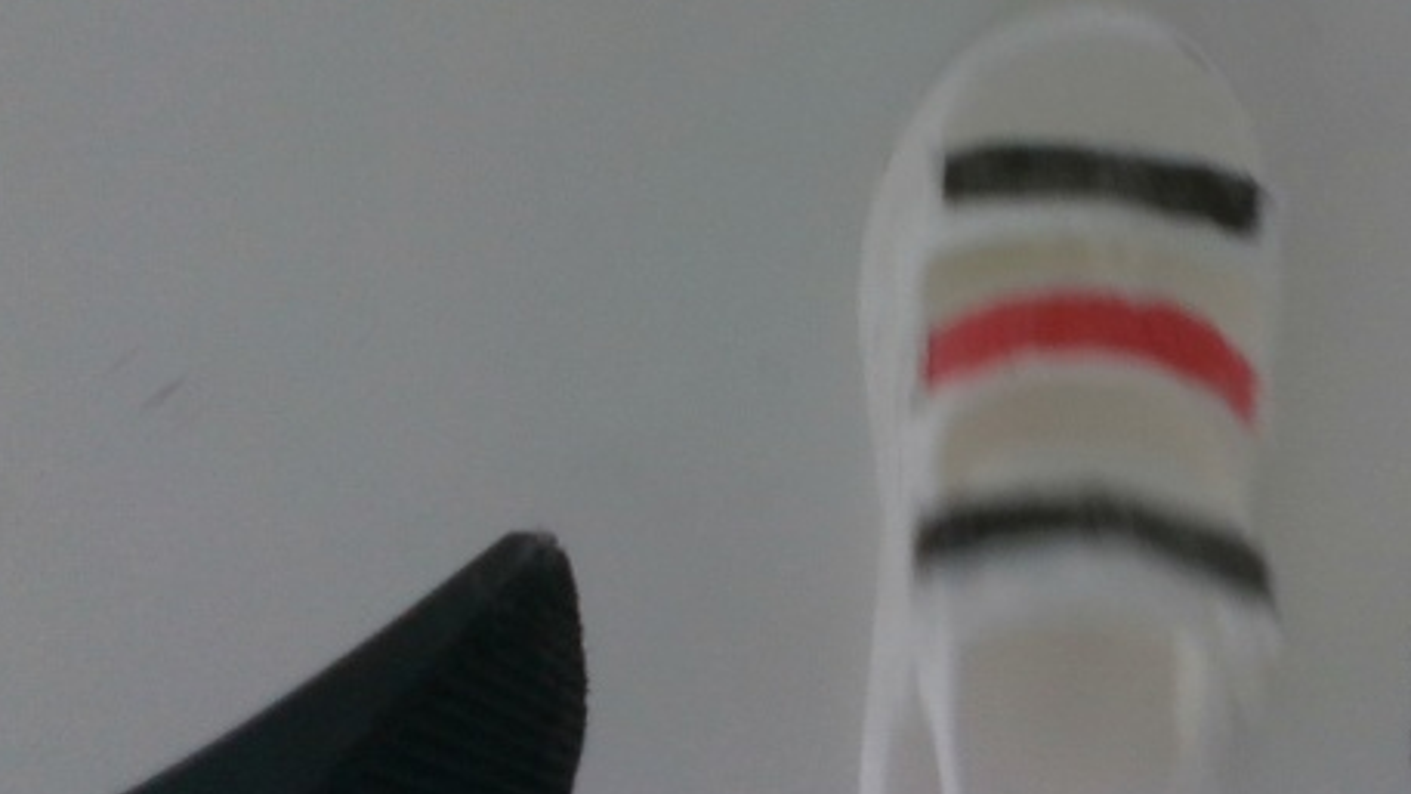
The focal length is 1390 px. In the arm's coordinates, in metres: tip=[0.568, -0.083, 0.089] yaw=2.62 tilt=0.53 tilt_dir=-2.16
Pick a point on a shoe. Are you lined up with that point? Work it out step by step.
Shoe: at (1085, 403)
Going straight down, the gripper lands at: (964, 612)
Offset right in the picture ≈ 0.014 m
Offset up in the picture ≈ 0.023 m
Picture right, in the arm's axes = (cos(yaw), sin(yaw)) = (cos(2.62), sin(2.62)) = (-0.867, 0.498)
Picture up, in the arm's axes = (-sin(yaw), cos(yaw)) = (-0.498, -0.867)
Move = offset right * picture right + offset up * picture up = 0.014 * (-0.867, 0.498) + 0.023 * (-0.498, -0.867) = (-0.024, -0.013) m
Target = tip + move = (0.568, -0.083) + (-0.024, -0.013) = (0.544, -0.096) m
Length of the move = sqrt((-0.024)^2 + (-0.013)^2) = 0.027 m
Lined up (within 0.02 m)? 0.027 >= 0.02, so no
